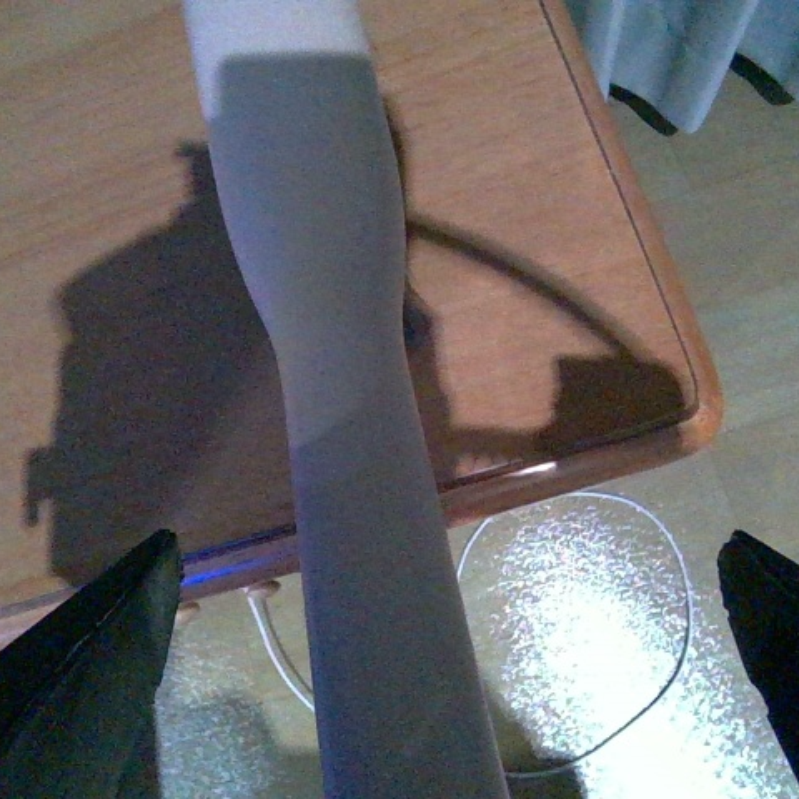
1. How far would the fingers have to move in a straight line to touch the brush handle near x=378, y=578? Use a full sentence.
The straight-line distance between the gripper tips and the brush handle near x=378, y=578 is 0.010 m.
